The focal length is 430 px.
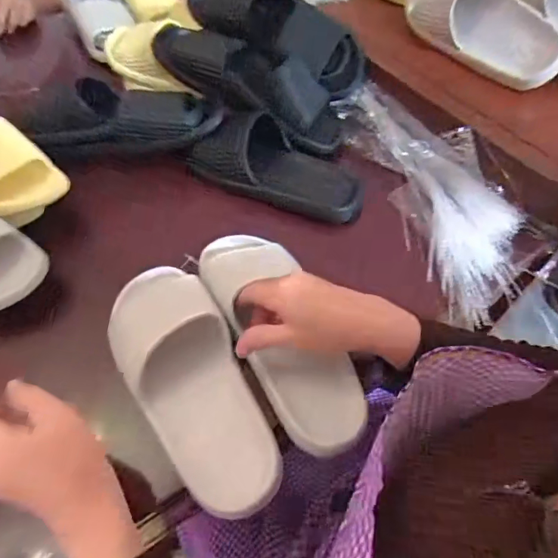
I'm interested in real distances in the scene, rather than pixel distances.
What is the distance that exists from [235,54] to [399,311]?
43.5 cm

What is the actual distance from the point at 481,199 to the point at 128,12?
2.470ft

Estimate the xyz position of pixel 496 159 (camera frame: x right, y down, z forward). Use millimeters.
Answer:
(282, -155, 559)

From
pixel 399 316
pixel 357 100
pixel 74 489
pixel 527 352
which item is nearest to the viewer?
pixel 74 489

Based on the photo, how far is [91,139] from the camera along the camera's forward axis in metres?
0.587

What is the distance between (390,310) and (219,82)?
1.337 feet

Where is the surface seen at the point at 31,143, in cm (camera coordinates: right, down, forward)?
(-31.0, -16.9, 54.1)

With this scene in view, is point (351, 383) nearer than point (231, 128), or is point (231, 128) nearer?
point (351, 383)

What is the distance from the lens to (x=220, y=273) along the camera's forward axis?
0.441 metres

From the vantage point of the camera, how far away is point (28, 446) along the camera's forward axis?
0.283 metres

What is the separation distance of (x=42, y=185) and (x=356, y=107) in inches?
17.79

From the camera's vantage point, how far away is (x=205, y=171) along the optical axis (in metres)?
0.595

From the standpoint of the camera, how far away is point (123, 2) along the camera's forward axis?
848mm

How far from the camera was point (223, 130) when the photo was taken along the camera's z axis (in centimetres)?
59.0

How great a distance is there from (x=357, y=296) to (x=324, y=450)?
13.9 cm

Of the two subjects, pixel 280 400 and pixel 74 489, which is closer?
pixel 74 489

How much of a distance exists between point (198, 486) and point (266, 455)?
0.061m

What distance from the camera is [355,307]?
1.245 ft

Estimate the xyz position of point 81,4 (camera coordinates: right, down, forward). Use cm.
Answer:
(-37.8, -52.5, 82.6)

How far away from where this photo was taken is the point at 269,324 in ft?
1.306

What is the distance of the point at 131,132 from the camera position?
583mm

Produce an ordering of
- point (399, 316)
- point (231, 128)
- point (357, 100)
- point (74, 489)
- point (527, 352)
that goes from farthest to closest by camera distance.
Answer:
1. point (357, 100)
2. point (231, 128)
3. point (527, 352)
4. point (399, 316)
5. point (74, 489)

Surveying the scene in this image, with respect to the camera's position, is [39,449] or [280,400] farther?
[280,400]
